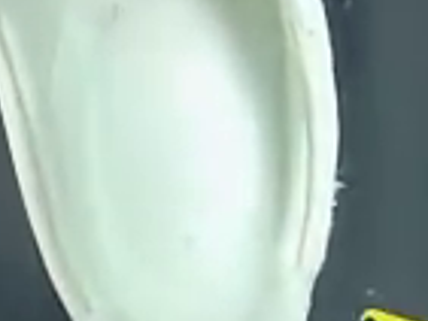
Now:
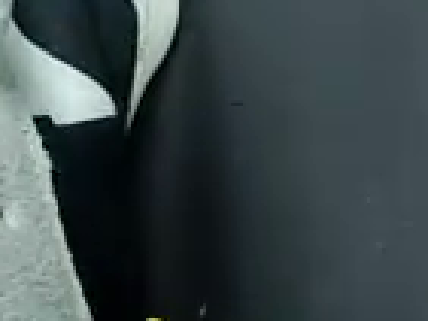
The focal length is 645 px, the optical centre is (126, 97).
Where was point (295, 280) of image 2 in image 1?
out of view
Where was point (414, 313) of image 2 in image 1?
out of view
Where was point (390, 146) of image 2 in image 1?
out of view
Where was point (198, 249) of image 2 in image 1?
out of view
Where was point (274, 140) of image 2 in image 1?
out of view
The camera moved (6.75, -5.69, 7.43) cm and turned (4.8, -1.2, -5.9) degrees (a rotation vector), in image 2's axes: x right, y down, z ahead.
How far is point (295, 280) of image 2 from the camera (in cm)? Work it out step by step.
Same point in image 1: out of view, so can't triangulate
Depth by eye ≈ 14.6 cm
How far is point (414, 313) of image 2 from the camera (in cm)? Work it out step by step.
Same point in image 1: out of view, so can't triangulate
Depth by eye ≈ 14.3 cm
